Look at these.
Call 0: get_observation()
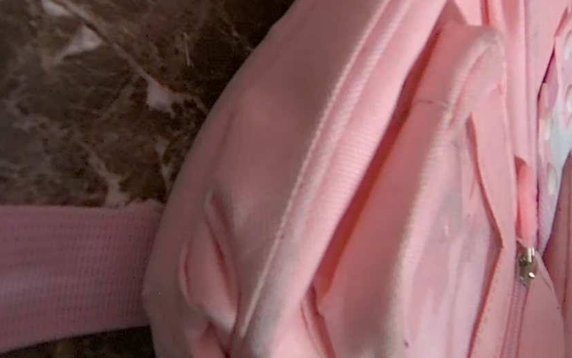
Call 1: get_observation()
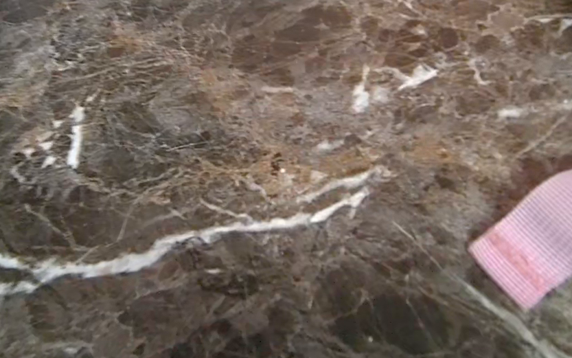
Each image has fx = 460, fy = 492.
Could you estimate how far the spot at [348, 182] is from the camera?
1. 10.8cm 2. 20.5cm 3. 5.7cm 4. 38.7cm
2
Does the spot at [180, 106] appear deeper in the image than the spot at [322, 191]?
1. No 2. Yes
2
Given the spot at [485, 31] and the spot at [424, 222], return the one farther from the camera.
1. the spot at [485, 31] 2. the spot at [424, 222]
1
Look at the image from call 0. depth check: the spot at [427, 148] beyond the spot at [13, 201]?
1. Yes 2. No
1
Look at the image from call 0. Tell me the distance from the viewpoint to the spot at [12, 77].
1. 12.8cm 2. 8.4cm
2
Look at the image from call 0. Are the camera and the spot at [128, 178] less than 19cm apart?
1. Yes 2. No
1
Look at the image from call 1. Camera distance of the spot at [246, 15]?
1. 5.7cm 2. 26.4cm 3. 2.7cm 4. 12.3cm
2
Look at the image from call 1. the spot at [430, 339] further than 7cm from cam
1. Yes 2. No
1
